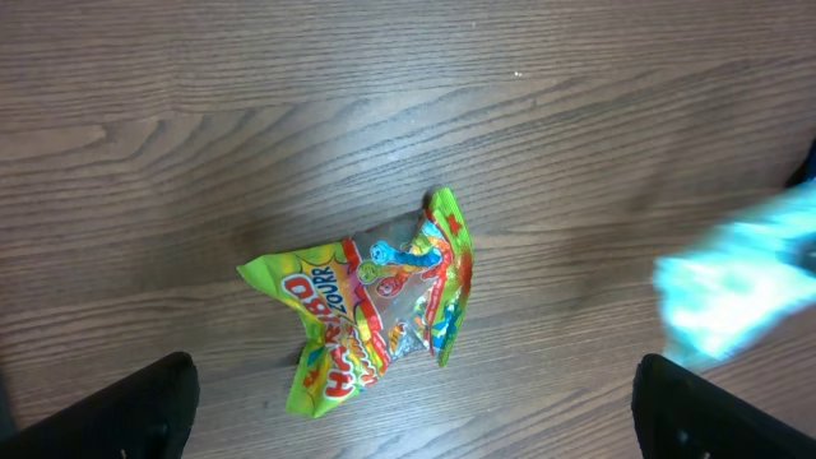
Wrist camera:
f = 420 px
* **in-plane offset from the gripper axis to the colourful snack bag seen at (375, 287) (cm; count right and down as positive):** (-2.4, 8.9)
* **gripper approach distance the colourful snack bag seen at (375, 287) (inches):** 6.7
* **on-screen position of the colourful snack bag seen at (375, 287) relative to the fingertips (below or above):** above
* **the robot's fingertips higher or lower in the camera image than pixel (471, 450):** higher
